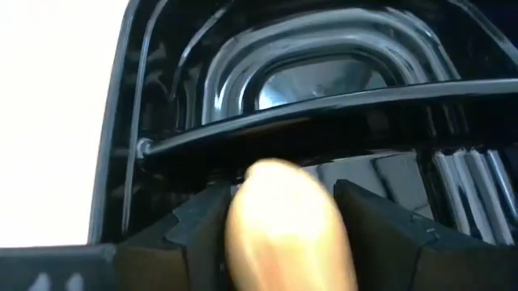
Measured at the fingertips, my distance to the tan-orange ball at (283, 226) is 3.0 centimetres.
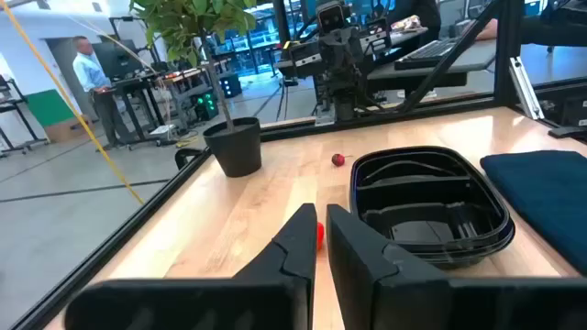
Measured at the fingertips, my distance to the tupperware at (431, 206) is 32.5 centimetres.
